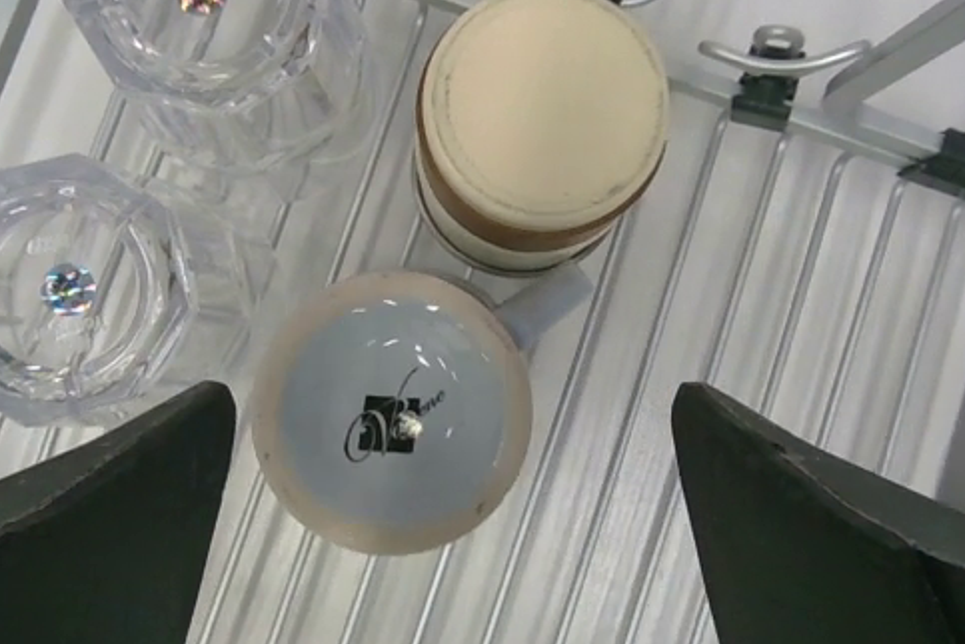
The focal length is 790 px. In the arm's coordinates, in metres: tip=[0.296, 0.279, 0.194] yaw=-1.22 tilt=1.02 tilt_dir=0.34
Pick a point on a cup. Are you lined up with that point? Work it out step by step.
Cup: at (394, 403)
Spot straight below the gripper: (450, 398)
Offset right in the image ~ -0.013 m
Offset up in the image ~ -0.002 m
Image right, in the arm's axes = (cos(yaw), sin(yaw)) = (cos(-1.22), sin(-1.22)) = (0.344, -0.939)
Image up, in the arm's axes = (-sin(yaw), cos(yaw)) = (0.939, 0.344)
Move = offset right * image right + offset up * image up = -0.013 * (0.344, -0.939) + (-0.002) * (0.939, 0.344) = (-0.006, 0.012) m
Goal = tip + move = (0.296, 0.279) + (-0.006, 0.012) = (0.290, 0.291) m
Length of the move = sqrt((-0.006)**2 + 0.012**2) = 0.013 m
Lined up (within 0.02 m)? 0.013 < 0.02, so yes
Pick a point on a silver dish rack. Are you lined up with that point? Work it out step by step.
Silver dish rack: at (914, 325)
Spot straight below the gripper: (450, 398)
Offset right in the image ~ 0.196 m
Offset up in the image ~ 0.032 m
Image right, in the arm's axes = (cos(yaw), sin(yaw)) = (cos(-1.22), sin(-1.22)) = (0.344, -0.939)
Image up, in the arm's axes = (-sin(yaw), cos(yaw)) = (0.939, 0.344)
Move = offset right * image right + offset up * image up = 0.196 * (0.344, -0.939) + 0.032 * (0.939, 0.344) = (0.097, -0.173) m
Goal = tip + move = (0.296, 0.279) + (0.097, -0.173) = (0.393, 0.106) m
Length of the move = sqrt(0.097**2 + (-0.173)**2) = 0.198 m
Lined up (within 0.02 m)? 0.198 >= 0.02, so no
